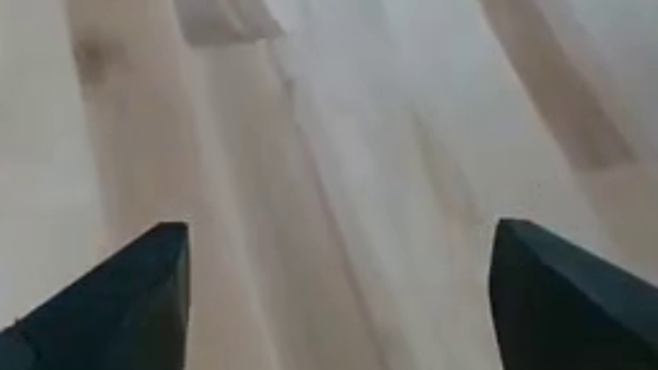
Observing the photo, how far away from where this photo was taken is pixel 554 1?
37.4cm

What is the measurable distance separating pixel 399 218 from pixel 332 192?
2.5 centimetres

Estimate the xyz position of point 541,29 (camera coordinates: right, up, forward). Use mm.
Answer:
(92, 68, 362)

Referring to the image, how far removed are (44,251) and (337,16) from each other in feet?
0.505

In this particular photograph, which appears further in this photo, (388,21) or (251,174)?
(388,21)

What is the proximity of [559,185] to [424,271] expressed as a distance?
7.0 centimetres

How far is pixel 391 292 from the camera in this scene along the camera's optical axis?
11.12 inches

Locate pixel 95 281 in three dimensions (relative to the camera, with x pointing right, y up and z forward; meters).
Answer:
(-0.024, -0.010, 0.085)

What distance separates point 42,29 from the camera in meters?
0.308

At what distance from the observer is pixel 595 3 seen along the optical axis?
0.378m

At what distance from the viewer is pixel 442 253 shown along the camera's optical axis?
29.4 centimetres

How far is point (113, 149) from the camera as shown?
11.34 inches

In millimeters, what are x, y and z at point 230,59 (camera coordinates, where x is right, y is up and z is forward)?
(-39, 49, 319)

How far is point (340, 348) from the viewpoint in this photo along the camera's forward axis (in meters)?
0.269

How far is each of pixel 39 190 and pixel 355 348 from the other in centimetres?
11.7

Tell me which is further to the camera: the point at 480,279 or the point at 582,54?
the point at 582,54

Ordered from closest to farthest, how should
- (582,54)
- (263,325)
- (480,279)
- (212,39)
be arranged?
(263,325) < (480,279) < (212,39) < (582,54)

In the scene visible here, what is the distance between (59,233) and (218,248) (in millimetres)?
52

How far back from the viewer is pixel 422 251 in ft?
0.961

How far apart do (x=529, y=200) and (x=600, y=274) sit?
229mm

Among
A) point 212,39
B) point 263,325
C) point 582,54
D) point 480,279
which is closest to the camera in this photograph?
point 263,325

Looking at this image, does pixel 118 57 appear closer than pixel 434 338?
No

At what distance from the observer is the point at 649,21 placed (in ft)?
1.242
